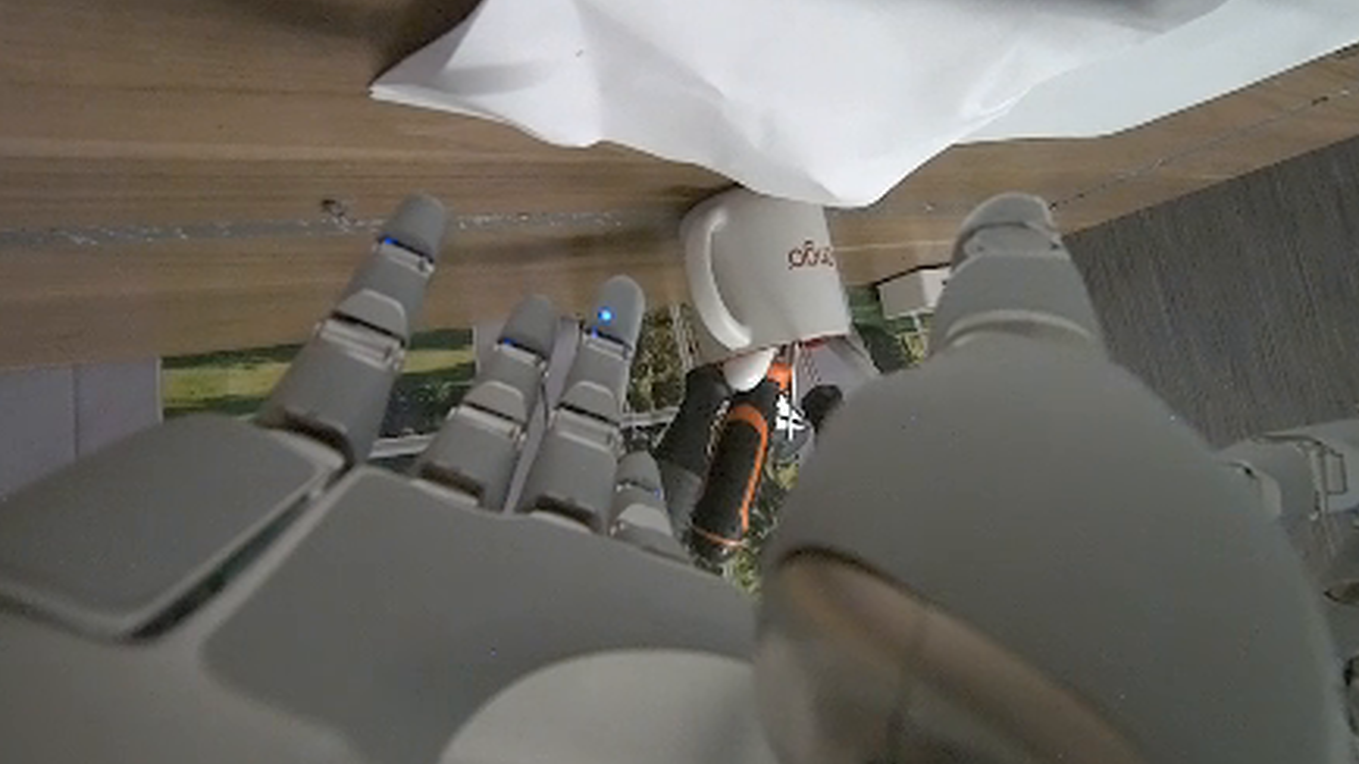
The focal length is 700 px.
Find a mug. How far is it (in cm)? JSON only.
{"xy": [768, 299], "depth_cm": 38.5}
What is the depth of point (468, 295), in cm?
52.4
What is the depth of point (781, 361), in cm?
42.3
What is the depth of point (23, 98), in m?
0.196
